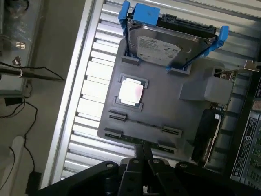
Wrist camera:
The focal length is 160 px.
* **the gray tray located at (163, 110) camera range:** 32.4 cm
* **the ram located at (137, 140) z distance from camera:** 31.9 cm
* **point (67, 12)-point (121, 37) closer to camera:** point (121, 37)
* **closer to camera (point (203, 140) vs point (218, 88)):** point (218, 88)
